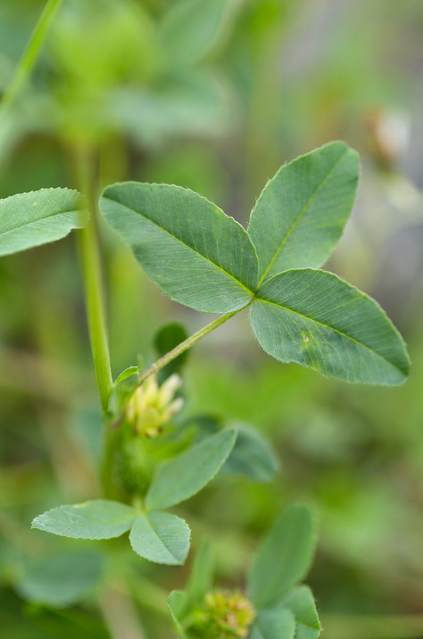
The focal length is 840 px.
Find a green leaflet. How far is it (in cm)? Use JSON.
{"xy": [328, 328], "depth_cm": 9.8}
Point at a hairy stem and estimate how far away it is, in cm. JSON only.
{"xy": [94, 280], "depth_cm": 11.2}
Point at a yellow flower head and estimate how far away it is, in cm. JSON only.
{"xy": [153, 405], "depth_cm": 11.2}
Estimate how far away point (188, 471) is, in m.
0.108
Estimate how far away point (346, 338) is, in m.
0.097
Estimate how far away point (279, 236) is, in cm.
10.5
